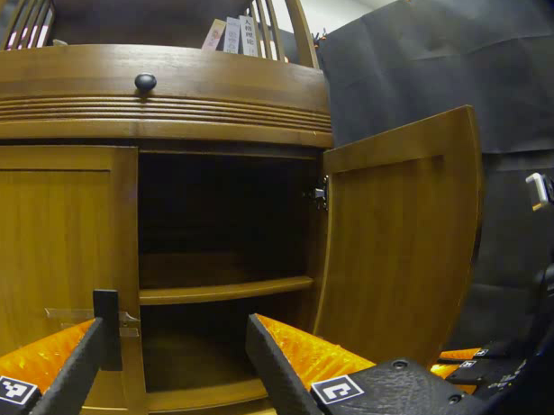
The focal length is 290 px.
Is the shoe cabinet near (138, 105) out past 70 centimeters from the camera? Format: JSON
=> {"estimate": false}
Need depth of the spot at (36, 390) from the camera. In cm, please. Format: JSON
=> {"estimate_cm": 4.8}
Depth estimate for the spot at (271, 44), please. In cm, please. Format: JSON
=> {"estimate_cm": 53.6}
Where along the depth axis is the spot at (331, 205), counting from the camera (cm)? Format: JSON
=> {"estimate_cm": 38.8}
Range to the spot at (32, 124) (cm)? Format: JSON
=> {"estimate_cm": 21.1}
